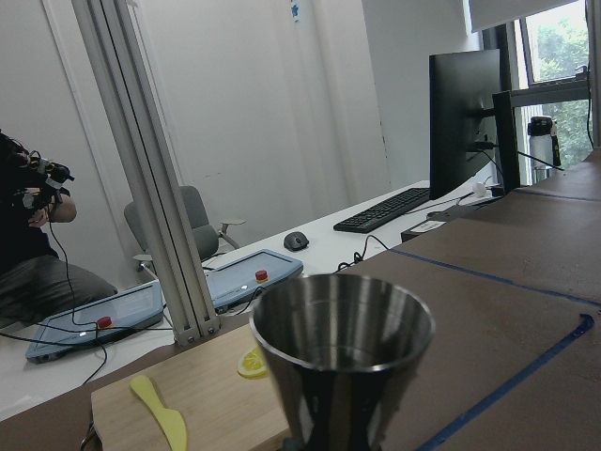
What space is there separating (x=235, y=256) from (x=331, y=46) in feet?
5.278

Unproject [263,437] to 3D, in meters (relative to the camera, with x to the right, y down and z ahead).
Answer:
(-0.036, 0.200, 0.417)

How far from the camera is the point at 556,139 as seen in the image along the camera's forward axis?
4.060 ft

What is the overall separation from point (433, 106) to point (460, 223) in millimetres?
259

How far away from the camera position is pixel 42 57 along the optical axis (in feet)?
6.961

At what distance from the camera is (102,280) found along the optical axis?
139.0 cm

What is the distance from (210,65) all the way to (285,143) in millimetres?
664

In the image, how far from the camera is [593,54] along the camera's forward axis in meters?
1.135

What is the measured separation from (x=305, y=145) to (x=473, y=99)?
186.6 cm

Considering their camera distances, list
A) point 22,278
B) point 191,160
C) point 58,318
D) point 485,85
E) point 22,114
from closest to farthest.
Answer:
point 58,318
point 485,85
point 22,278
point 22,114
point 191,160

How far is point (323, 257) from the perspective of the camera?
120.3 centimetres

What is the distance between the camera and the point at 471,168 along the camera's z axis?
3.802 feet

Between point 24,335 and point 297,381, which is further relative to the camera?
point 24,335

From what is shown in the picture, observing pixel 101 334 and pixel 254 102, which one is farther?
pixel 254 102

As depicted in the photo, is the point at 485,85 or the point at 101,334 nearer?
the point at 101,334

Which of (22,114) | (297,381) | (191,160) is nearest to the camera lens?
(297,381)

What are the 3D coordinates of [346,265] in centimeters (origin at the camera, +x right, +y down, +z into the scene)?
(9.7, 7.9, 92.7)

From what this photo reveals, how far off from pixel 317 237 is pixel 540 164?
26.90 inches

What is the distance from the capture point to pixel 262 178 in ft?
9.307

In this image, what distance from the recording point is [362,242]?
4.125ft

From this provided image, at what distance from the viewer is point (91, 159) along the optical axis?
7.516 feet

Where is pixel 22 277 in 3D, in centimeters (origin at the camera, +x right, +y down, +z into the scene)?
(-85.7, 15.2, 133.8)

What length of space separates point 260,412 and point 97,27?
19.57 inches
